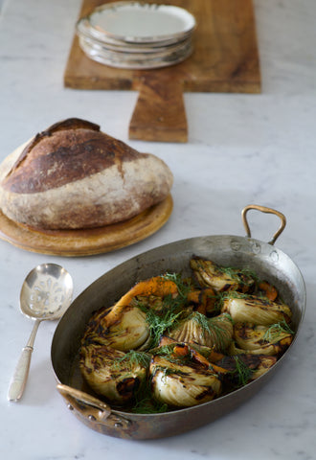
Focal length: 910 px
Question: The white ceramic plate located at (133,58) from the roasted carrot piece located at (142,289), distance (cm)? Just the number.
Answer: 70.7

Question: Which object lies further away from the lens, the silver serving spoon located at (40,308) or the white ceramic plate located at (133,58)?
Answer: white ceramic plate

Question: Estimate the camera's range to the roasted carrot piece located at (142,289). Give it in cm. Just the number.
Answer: 106.2

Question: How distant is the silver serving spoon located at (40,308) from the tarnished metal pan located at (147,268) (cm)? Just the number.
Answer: 14.2

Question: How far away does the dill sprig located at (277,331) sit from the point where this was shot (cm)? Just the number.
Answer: 102.3

